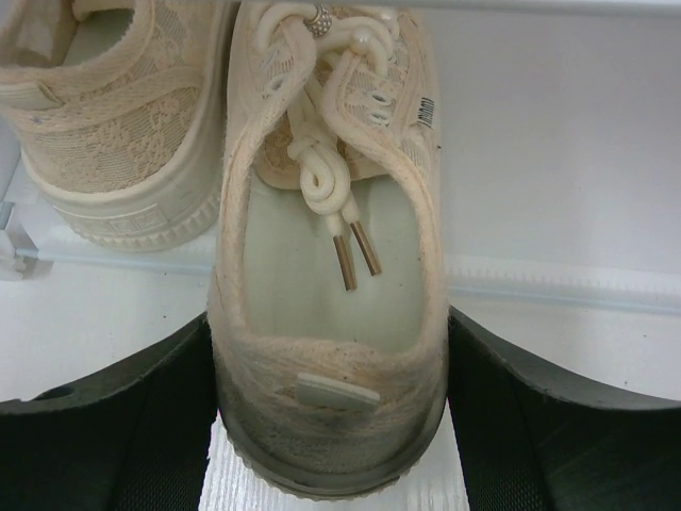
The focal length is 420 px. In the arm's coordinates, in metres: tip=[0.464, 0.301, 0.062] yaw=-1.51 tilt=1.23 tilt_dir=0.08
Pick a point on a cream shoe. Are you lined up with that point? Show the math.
Cream shoe: pixel (325, 266)
Spot straight below the gripper: (333, 314)
Gap right in the picture: about -0.003 m
Gap up in the picture: about 0.017 m
Picture right, in the arm's axes = (cos(yaw), sin(yaw)) = (cos(-1.51), sin(-1.51)) = (0.061, -0.998)
Picture up, in the arm's axes = (-sin(yaw), cos(yaw)) = (0.998, 0.061)
Move = gap right * picture right + gap up * picture up = -0.003 * (0.061, -0.998) + 0.017 * (0.998, 0.061) = (0.017, 0.004) m
Goal = tip + move = (0.464, 0.301) + (0.017, 0.004) = (0.481, 0.305) m
Distance to move = sqrt(0.017^2 + 0.004^2) = 0.017 m
Lined up (within 0.02 m)? 0.017 < 0.02, so yes
